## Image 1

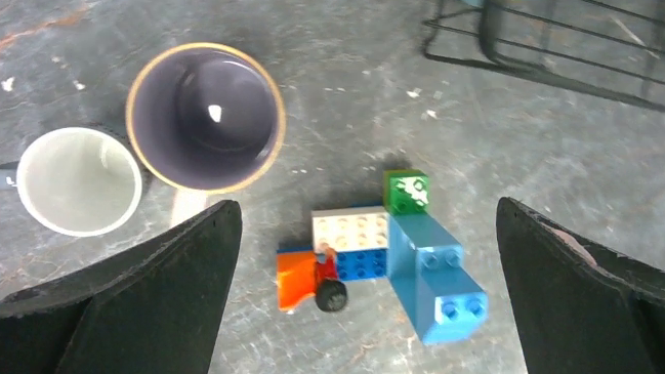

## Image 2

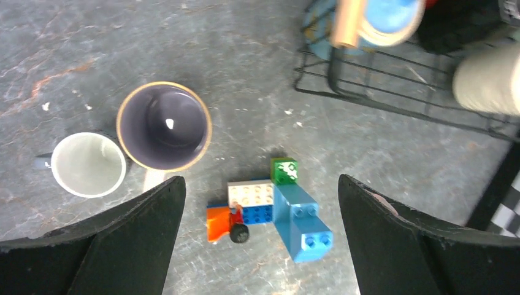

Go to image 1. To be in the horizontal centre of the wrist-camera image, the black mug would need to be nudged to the right.
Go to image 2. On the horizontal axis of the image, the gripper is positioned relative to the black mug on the right.
